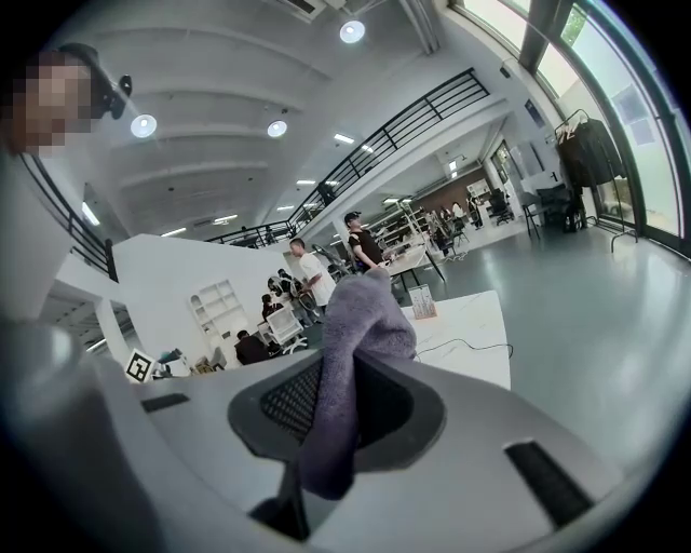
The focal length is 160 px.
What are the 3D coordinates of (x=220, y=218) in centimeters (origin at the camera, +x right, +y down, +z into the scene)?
(-613.2, -264.0, 686.6)

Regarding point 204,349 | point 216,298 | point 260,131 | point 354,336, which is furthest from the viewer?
point 260,131

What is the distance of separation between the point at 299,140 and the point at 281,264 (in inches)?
187.30

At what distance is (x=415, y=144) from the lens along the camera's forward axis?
9.510 feet

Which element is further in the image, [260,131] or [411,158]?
[260,131]

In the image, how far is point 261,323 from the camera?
337.5 cm

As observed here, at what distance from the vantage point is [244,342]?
2.293 metres

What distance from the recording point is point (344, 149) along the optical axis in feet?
20.480

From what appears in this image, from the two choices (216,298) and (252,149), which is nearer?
(216,298)

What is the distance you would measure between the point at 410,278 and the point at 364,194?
101.26 inches

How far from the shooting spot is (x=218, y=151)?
395.6 cm

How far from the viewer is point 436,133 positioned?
2.534 meters

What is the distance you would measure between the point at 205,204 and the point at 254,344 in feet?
22.538

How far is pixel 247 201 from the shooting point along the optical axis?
680.8cm

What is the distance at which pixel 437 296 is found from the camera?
2279 millimetres

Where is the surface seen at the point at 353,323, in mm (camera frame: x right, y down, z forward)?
(7, 32, 97)

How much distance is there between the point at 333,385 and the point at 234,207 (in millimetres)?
9022

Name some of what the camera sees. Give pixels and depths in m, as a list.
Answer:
- cloth (362,323): 0.098 m
